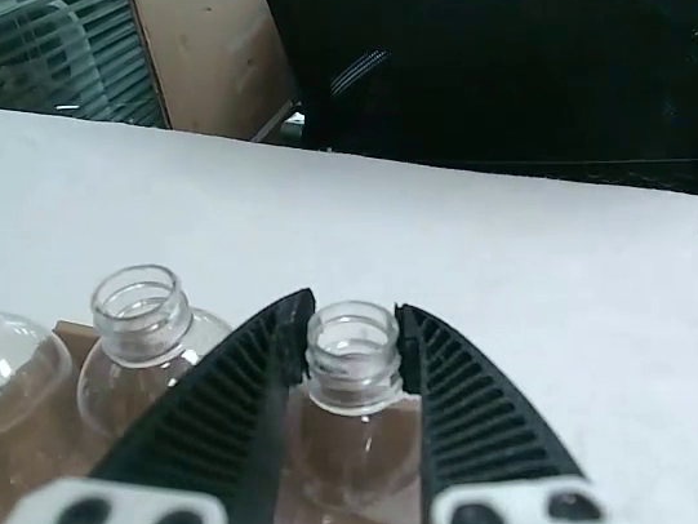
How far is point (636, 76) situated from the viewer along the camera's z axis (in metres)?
0.490

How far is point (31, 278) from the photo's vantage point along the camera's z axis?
34.7 cm

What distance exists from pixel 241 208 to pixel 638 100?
0.362 metres

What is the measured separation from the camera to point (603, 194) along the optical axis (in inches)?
15.20

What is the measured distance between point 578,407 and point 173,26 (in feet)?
4.525

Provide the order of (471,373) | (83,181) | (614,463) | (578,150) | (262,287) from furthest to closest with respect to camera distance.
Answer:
(578,150), (83,181), (262,287), (614,463), (471,373)

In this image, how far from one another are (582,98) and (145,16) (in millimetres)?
1090

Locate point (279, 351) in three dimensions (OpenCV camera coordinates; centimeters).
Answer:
(-1.5, 1.9, 12.4)

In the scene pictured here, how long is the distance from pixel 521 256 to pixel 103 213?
10.74 inches

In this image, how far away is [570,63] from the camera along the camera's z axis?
1.644ft

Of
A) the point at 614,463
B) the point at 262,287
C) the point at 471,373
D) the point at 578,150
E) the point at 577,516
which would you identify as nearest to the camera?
the point at 577,516

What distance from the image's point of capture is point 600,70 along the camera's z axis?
1.628 feet

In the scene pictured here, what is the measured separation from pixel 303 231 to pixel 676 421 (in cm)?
22.6

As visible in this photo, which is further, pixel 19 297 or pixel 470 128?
pixel 470 128

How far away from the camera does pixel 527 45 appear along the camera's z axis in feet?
1.652

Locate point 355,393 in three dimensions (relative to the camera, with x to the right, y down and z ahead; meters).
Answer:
(0.002, 0.030, 0.134)

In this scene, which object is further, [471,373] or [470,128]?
[470,128]

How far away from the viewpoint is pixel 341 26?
0.557 metres

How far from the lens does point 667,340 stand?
0.280 meters

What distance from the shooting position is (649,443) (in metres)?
0.237

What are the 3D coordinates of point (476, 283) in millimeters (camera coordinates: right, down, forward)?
(71, 12, 321)

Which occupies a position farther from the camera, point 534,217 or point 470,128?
point 470,128
